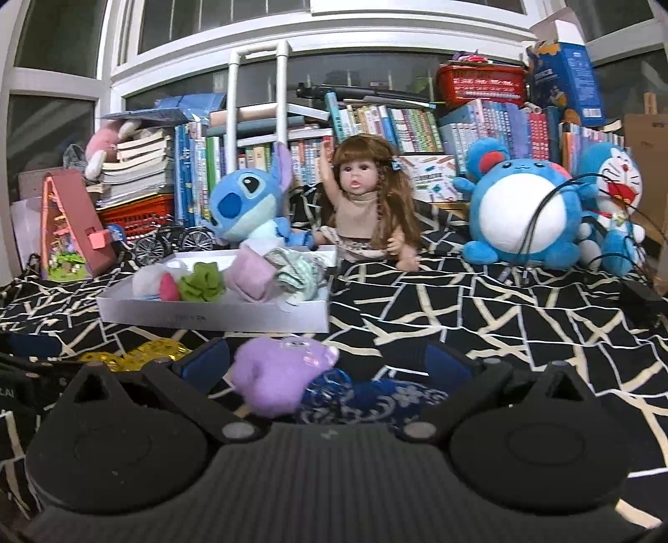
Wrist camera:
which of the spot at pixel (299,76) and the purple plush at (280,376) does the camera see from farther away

The farther one is the spot at pixel (299,76).

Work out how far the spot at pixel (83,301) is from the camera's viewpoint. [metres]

0.385m, roughly.

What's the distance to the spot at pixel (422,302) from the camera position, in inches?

13.8in from the camera.

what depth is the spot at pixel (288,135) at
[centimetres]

About 58.0cm.

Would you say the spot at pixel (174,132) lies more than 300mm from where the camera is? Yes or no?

Yes

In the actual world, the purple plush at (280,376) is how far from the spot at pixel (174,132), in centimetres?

Roughly 64.2cm in a straight line.

